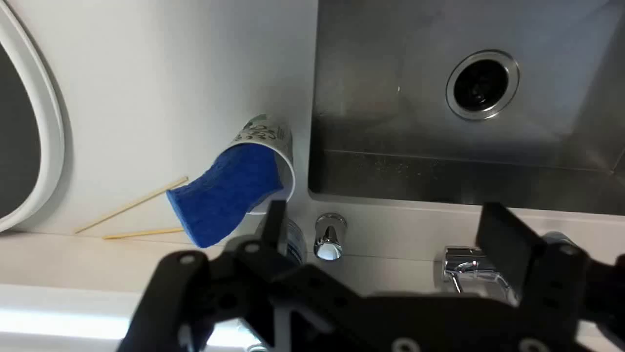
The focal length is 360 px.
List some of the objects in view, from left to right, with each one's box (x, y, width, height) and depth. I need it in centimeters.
- round white-rimmed mirror: [0, 0, 64, 232], 44.8 cm
- blue sponge: [167, 143, 116, 105], 33.9 cm
- white cup: [224, 114, 71, 101], 38.1 cm
- stainless steel sink: [309, 0, 316, 215], 61.2 cm
- chrome faucet: [313, 213, 34, 48], 50.1 cm
- chrome faucet: [442, 246, 77, 59], 46.3 cm

